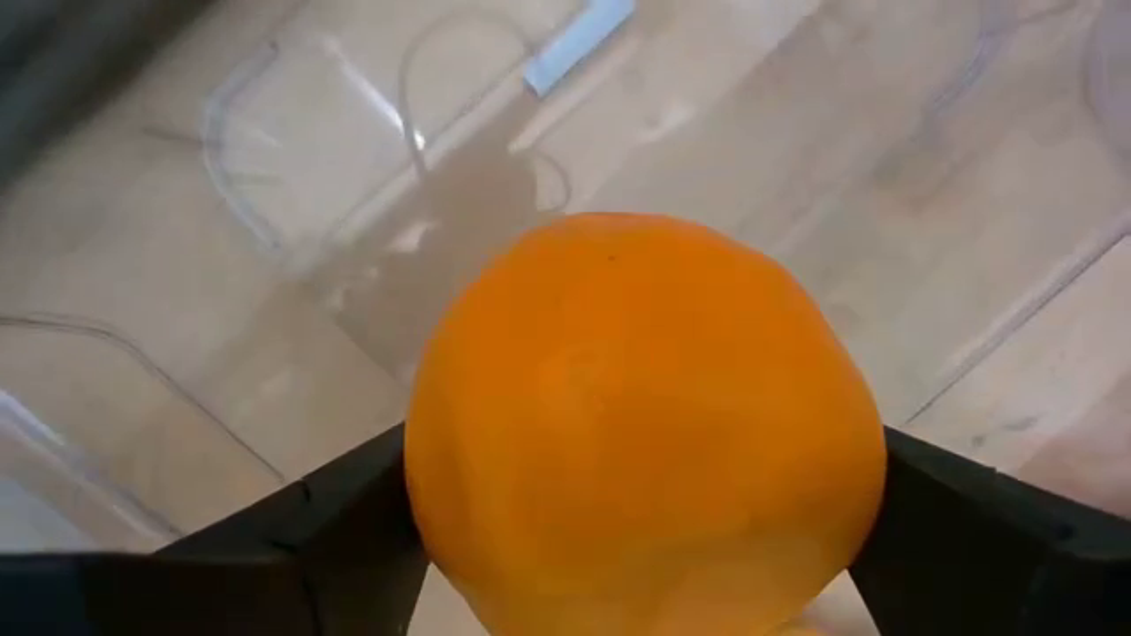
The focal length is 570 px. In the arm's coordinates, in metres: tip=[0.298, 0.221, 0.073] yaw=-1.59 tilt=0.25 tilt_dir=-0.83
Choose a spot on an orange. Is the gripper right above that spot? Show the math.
Orange: at (644, 424)
Going straight down, the gripper lands at: (623, 423)
Error right in the image ≈ -0.008 m (measured parallel to the ground, though from here the point appears right of the landing spot)
Error up in the image ≈ 0.015 m
Image right, in the arm's axes = (cos(yaw), sin(yaw)) = (cos(-1.59), sin(-1.59)) = (-0.019, -1.000)
Image up, in the arm's axes = (-sin(yaw), cos(yaw)) = (1.000, -0.019)
Move = error right · image right + error up · image up = -0.008 · (-0.019, -1.000) + 0.015 · (1.000, -0.019) = (0.015, 0.008) m
Target = tip + move = (0.298, 0.221) + (0.015, 0.008) = (0.313, 0.229) m
Length of the move = √(0.015² + 0.008²) = 0.017 m
Lined up (within 0.02 m)? 0.017 < 0.02, so yes
